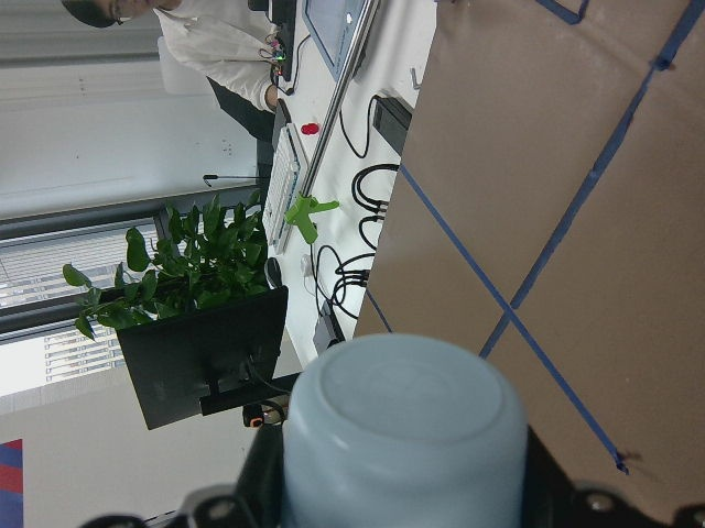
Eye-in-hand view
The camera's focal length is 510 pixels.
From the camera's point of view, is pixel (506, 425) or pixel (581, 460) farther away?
Pixel (581, 460)
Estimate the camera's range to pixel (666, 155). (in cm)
32.5 centimeters
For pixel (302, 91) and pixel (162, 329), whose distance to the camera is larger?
Pixel (302, 91)
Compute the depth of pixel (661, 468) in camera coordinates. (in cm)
37.5 centimeters
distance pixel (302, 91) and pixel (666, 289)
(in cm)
90.0 centimeters
